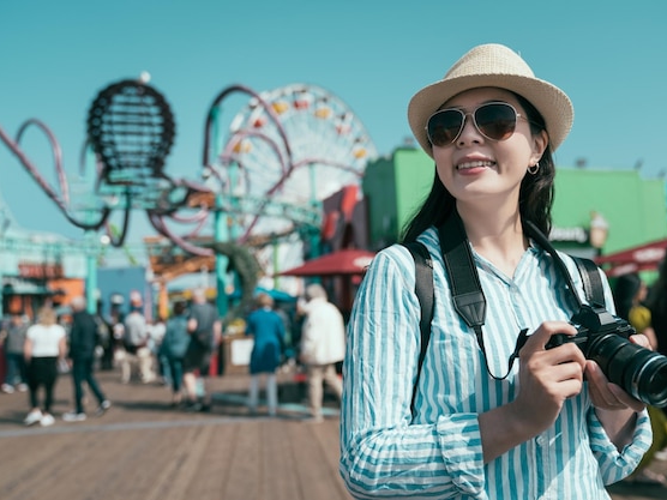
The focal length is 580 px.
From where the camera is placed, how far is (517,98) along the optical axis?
3.74 ft

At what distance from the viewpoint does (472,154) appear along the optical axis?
107cm

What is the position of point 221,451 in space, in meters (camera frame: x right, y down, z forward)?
(-1.02, 1.84, 5.26)

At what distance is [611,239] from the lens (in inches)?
580

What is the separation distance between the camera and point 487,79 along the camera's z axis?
1.09m

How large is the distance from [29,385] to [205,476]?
12.0 feet

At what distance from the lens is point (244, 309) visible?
13321 mm

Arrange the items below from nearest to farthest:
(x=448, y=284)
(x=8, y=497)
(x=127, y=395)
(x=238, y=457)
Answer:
(x=448, y=284), (x=8, y=497), (x=238, y=457), (x=127, y=395)

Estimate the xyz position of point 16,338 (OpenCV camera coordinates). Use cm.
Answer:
(-567, 159, 1032)

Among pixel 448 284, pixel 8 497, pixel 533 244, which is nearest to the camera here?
pixel 448 284

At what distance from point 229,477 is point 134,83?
30.8 feet

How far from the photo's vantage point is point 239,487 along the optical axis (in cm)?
414

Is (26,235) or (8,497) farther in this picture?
(26,235)

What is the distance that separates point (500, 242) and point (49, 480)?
4570mm

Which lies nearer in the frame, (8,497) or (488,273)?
(488,273)

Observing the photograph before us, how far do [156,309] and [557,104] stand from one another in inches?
1432

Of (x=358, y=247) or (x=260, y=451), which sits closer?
(x=260, y=451)

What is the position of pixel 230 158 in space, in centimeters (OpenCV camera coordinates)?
(-331, -295, 1862)

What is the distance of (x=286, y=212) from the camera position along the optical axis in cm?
1901

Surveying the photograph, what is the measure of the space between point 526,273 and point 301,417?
604cm

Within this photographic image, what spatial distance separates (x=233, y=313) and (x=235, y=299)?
7013 mm

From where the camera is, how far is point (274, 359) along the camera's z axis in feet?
22.9

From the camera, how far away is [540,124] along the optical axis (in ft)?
3.94
